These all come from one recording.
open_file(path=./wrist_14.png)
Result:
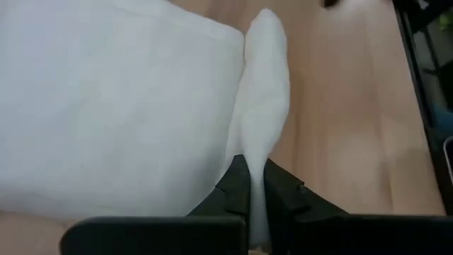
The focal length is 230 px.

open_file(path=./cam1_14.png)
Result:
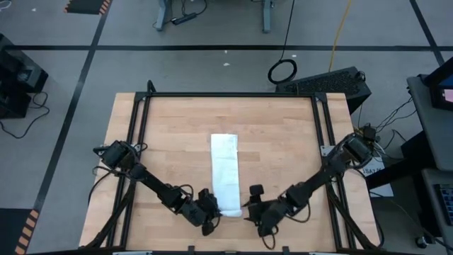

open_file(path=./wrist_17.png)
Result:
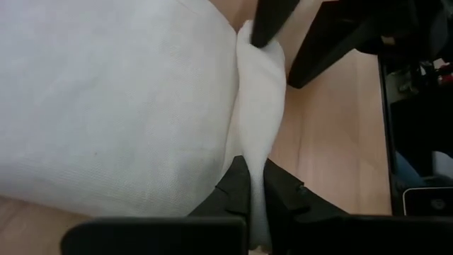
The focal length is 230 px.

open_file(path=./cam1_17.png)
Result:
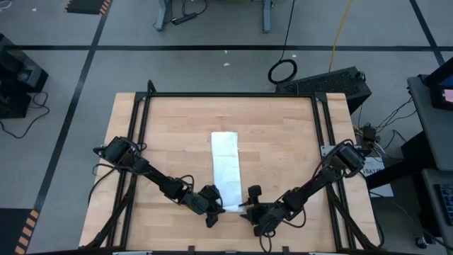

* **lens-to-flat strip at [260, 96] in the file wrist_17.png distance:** 11.6 cm
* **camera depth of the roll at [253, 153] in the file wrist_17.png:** 10.0 cm
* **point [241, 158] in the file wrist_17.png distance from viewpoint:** 10.0 cm
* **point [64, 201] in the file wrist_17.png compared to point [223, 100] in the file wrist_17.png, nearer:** point [64, 201] in the file wrist_17.png
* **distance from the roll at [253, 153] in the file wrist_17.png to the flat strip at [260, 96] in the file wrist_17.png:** 3.2 cm
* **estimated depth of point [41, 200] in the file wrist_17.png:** 8.0 cm
